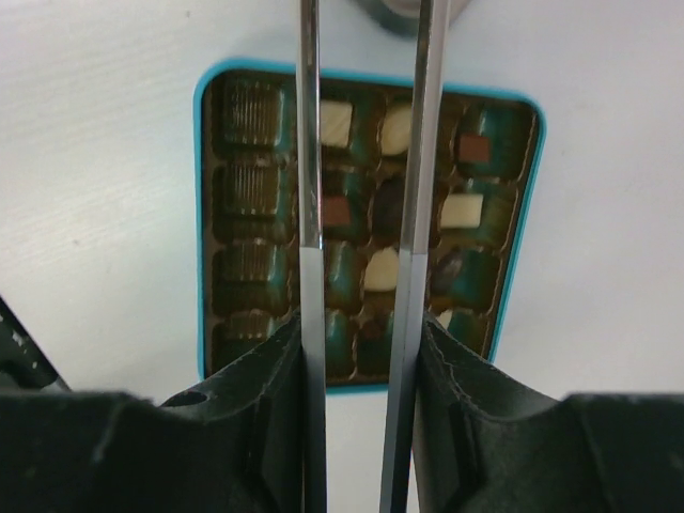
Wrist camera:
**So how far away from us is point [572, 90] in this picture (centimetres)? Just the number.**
30.2

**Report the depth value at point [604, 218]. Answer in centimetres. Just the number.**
34.5

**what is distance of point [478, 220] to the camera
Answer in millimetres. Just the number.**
276

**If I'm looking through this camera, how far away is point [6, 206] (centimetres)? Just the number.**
26.1

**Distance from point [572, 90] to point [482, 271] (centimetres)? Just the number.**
14.0

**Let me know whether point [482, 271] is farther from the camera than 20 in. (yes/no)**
No.

